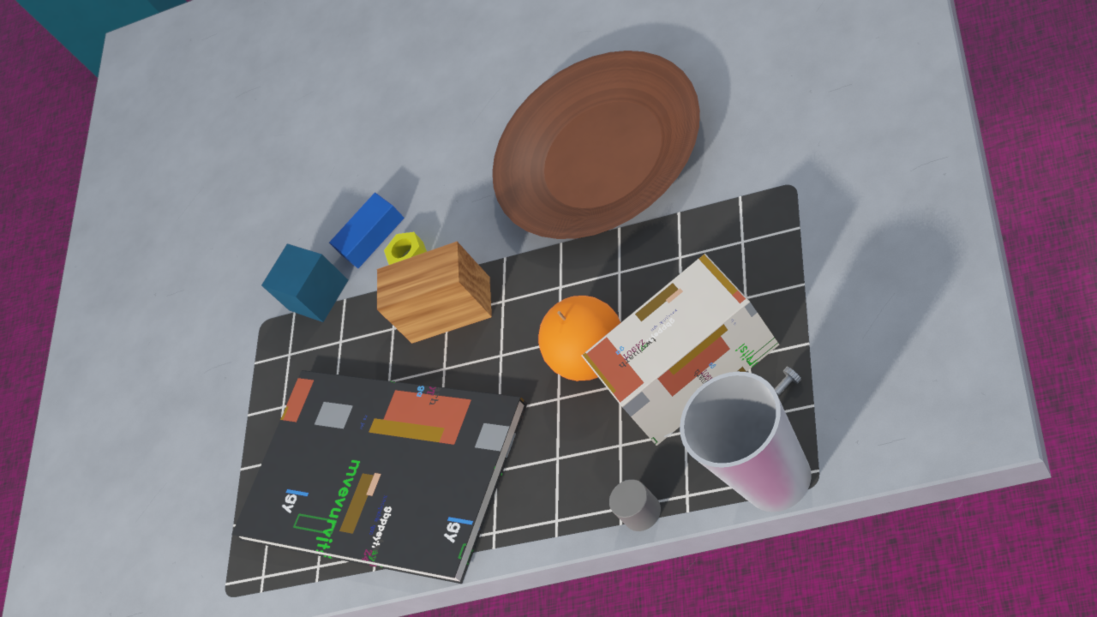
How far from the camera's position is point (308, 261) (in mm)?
1470

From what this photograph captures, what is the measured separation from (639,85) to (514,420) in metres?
0.325

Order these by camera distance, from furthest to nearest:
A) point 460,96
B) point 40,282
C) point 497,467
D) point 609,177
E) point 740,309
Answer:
1. point 40,282
2. point 460,96
3. point 609,177
4. point 497,467
5. point 740,309

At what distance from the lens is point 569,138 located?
146.4cm

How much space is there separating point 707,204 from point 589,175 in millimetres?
120

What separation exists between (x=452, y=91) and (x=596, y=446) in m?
0.435

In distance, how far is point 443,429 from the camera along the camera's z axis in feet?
4.426

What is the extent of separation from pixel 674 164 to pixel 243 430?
443mm

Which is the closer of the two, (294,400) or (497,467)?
(497,467)

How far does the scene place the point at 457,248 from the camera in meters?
1.380

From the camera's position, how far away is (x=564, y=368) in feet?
4.237

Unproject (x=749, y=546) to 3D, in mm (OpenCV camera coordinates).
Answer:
(236, 279, 1959)

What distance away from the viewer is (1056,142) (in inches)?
80.84

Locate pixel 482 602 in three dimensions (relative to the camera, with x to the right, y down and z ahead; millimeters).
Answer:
(-83, 367, 2084)

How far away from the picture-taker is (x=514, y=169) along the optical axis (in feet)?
4.790

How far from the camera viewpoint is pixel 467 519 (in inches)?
50.92

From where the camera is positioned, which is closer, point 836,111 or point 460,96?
point 836,111
